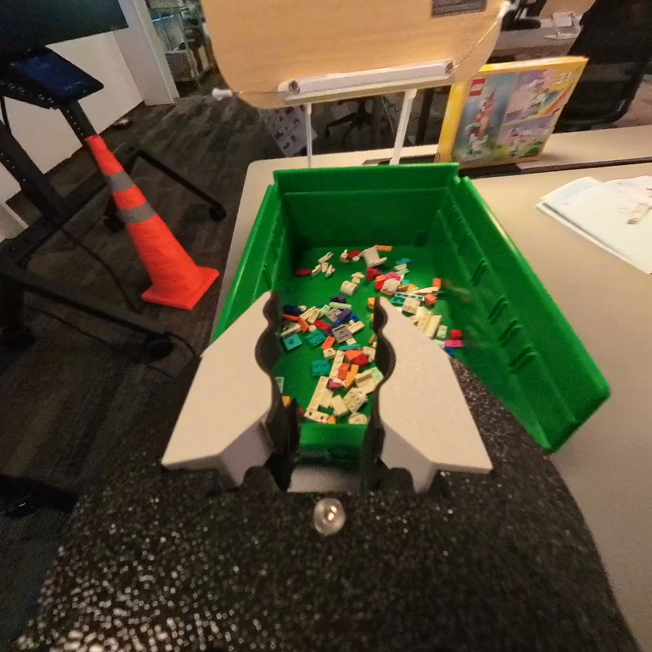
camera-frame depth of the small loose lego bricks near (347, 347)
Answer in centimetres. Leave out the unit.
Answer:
27.2
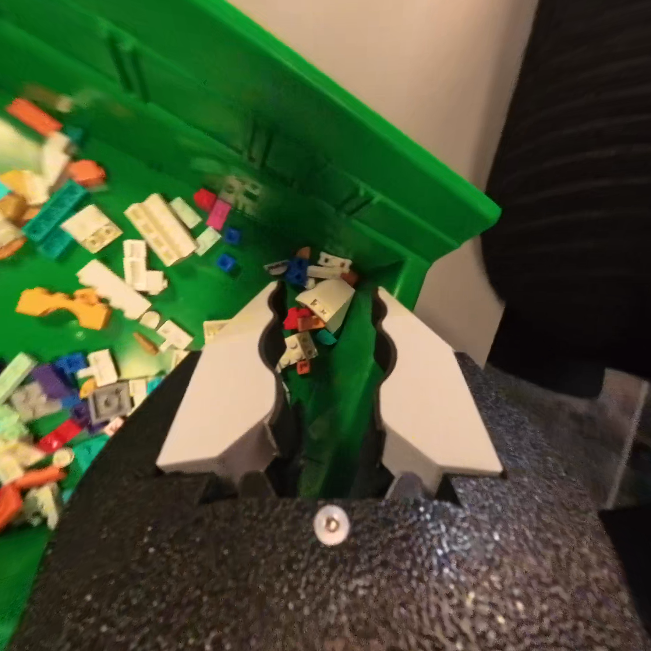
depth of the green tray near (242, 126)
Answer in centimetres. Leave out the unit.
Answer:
10.7
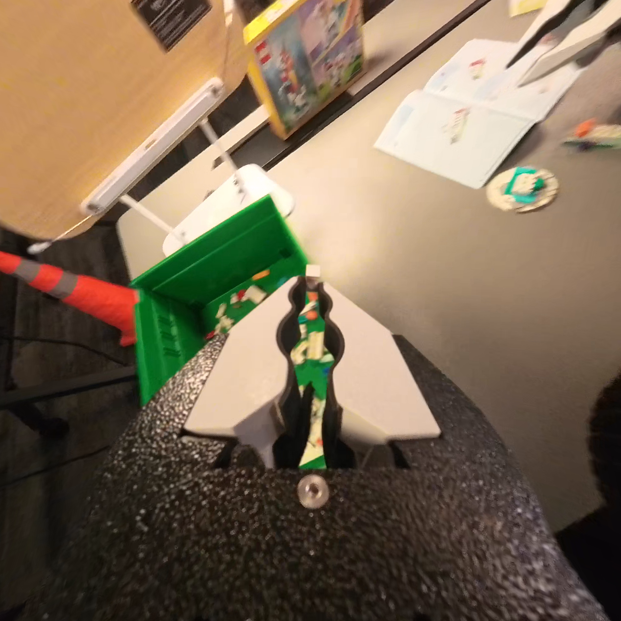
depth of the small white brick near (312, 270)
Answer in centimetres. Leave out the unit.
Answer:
14.7
